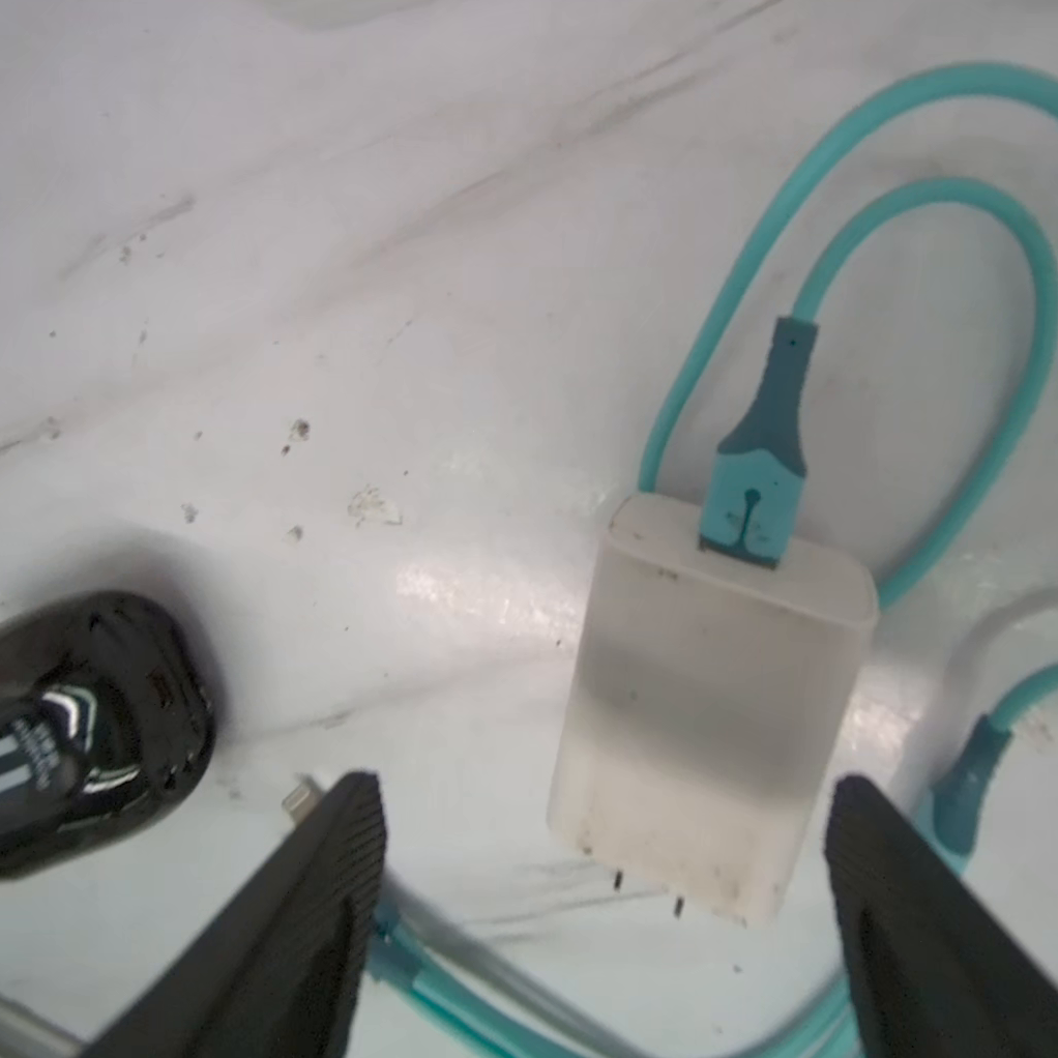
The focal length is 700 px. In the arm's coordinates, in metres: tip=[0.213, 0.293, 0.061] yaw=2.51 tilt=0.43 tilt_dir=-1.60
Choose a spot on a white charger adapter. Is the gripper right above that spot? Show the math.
White charger adapter: pixel (722, 645)
Where the gripper would land: (634, 763)
Error right in the picture ≈ 0.013 m
Error up in the picture ≈ 0.019 m
Picture right, in the arm's axes = (cos(yaw), sin(yaw)) = (cos(2.51), sin(2.51)) = (-0.807, 0.590)
Picture up, in the arm's axes = (-sin(yaw), cos(yaw)) = (-0.590, -0.807)
Move = error right * picture right + error up * picture up = 0.013 * (-0.807, 0.590) + 0.019 * (-0.590, -0.807) = (-0.022, -0.008) m
Target = tip + move = (0.213, 0.293) + (-0.022, -0.008) = (0.191, 0.285) m
Length of the move = sqrt((-0.022)^2 + (-0.008)^2) = 0.023 m
Lined up (within 0.02 m)? 0.023 >= 0.02, so no
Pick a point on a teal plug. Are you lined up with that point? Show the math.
Teal plug: pixel (763, 468)
Where the gripper would land: (634, 763)
Error right in the picture ≈ 0.018 m
Error up in the picture ≈ 0.044 m
Picture right, in the arm's axes = (cos(yaw), sin(yaw)) = (cos(2.51), sin(2.51)) = (-0.807, 0.590)
Picture up, in the arm's axes = (-sin(yaw), cos(yaw)) = (-0.590, -0.807)
Move = error right * picture right + error up * picture up = 0.018 * (-0.807, 0.590) + 0.044 * (-0.590, -0.807) = (-0.040, -0.025) m
Target = tip + move = (0.213, 0.293) + (-0.040, -0.025) = (0.173, 0.268) m
Length of the move = sqrt((-0.040)^2 + (-0.025)^2) = 0.047 m
Lined up (within 0.02 m)? 0.047 >= 0.02, so no
